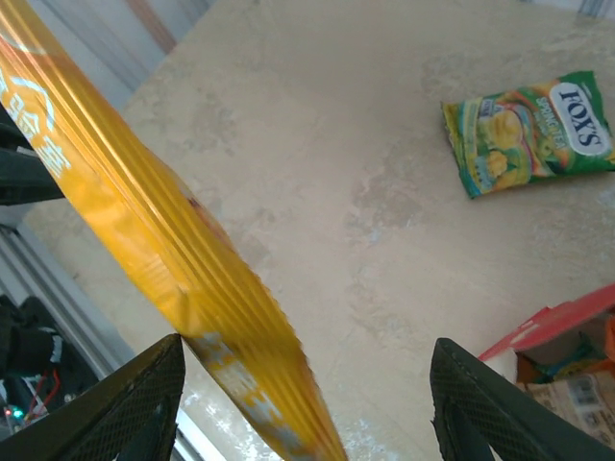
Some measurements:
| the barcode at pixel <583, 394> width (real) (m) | 0.016 |
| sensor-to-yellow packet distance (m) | 0.083 |
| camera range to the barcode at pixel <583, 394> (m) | 0.246 |
